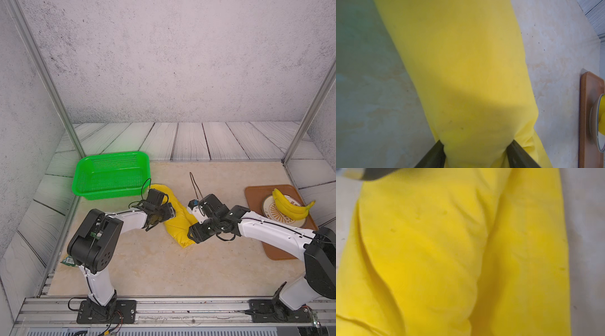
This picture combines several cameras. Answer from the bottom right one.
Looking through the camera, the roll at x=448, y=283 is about 12.1 centimetres away.
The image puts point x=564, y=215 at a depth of 19.1 centimetres.
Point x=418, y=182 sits 13.2 centimetres from the camera.
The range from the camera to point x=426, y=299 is 11.6 centimetres.
